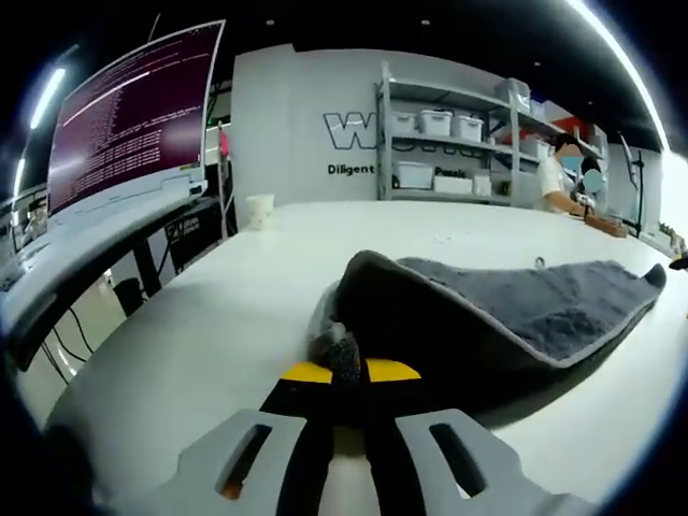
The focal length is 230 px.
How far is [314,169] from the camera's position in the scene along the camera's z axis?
2453mm

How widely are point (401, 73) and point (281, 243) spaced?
287.3cm

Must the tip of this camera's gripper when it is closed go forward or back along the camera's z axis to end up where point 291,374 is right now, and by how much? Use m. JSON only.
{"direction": "back", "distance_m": 0.033}

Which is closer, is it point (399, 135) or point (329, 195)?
point (399, 135)

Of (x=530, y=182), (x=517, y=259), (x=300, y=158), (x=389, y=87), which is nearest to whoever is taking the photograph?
(x=517, y=259)

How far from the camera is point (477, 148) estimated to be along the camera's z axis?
2379 mm

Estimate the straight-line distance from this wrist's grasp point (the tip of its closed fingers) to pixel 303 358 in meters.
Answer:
0.06

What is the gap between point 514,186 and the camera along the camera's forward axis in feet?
4.70

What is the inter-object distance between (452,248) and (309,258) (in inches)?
9.91

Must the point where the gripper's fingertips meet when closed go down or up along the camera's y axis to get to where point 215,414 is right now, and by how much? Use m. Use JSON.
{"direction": "down", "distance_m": 0.052}

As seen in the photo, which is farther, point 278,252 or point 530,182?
point 530,182

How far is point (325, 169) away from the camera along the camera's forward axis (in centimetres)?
247.0

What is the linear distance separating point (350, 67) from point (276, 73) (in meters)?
0.88

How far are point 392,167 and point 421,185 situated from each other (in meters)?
0.36

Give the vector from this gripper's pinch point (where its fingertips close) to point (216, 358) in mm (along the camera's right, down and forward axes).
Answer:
(-108, 33, 30)

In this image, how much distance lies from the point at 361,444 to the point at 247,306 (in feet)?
0.61

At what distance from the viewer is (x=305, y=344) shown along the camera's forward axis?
0.583 ft

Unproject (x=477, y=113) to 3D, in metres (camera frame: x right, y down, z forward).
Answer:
(1.724, -1.927, 2.222)

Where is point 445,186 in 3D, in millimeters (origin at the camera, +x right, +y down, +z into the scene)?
(1032, -760, 2188)

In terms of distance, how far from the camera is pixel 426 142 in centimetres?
238.6

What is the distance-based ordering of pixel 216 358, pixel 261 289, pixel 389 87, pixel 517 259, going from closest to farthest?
pixel 216 358
pixel 261 289
pixel 517 259
pixel 389 87

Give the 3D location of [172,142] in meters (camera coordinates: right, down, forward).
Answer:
(-0.187, -0.123, 0.165)

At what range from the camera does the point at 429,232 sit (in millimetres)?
485

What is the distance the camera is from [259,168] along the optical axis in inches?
90.06

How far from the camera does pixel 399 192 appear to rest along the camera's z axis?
6.950ft

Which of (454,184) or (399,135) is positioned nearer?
(399,135)

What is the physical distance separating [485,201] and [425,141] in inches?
43.77
